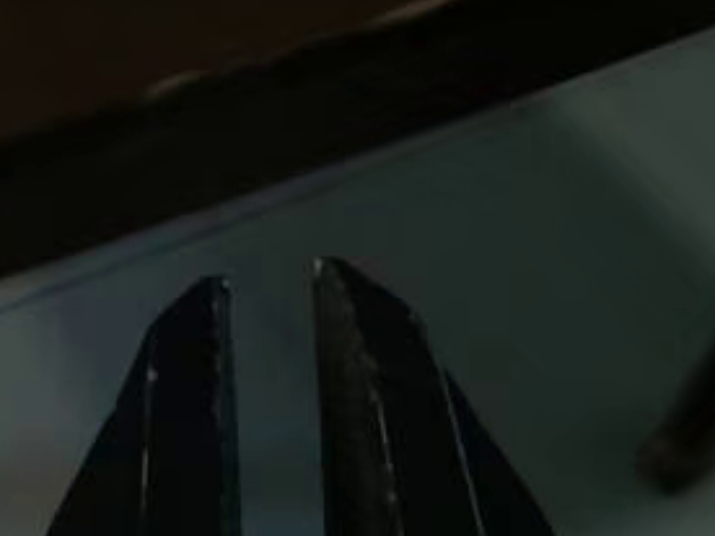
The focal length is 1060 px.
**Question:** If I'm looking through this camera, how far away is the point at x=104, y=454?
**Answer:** 84 millimeters

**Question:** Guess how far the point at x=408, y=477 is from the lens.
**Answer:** 80 millimeters

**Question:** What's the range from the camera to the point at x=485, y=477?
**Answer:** 83 millimeters

